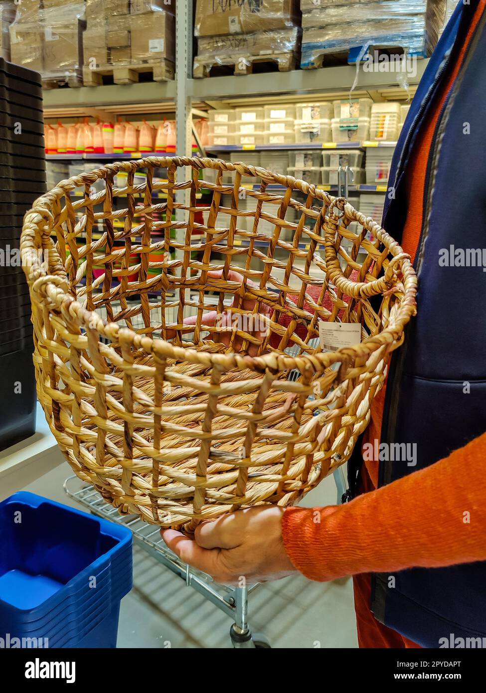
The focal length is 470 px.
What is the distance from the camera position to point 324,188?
266 centimetres

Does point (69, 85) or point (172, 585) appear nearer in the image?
point (172, 585)

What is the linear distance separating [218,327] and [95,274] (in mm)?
2870

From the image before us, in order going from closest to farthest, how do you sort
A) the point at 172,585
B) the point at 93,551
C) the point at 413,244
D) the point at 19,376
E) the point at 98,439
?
the point at 98,439, the point at 413,244, the point at 19,376, the point at 93,551, the point at 172,585

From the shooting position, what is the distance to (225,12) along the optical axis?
2.33 metres

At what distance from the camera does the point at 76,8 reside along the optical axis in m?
2.68

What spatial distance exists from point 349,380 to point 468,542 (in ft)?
0.55

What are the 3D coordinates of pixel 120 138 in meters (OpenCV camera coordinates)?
(-0.79, -1.34, 3.06)

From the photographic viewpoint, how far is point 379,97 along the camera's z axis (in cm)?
274

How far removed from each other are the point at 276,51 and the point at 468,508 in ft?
8.10

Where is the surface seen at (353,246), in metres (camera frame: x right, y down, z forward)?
(0.17, -0.15, 0.71)

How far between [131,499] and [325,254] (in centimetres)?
49

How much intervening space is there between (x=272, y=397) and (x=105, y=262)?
0.36 m

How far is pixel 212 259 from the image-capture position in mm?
3371

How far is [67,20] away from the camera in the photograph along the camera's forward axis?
2.69m

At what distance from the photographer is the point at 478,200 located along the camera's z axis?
46cm

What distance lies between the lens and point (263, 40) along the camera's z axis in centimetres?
231

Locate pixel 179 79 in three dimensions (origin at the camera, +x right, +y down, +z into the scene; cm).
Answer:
(-34, -142, 252)

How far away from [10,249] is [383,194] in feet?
7.44

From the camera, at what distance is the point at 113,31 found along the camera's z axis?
258 cm

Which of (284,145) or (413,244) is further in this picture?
(284,145)

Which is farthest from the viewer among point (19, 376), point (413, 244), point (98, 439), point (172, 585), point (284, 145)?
point (284, 145)

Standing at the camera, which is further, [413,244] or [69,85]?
[69,85]
